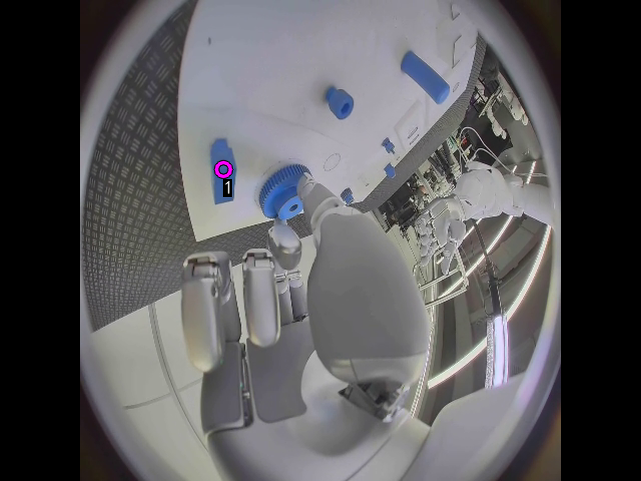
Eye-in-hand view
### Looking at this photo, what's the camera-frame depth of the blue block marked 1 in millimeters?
56 millimeters.

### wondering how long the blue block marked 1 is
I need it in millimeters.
32 millimeters.

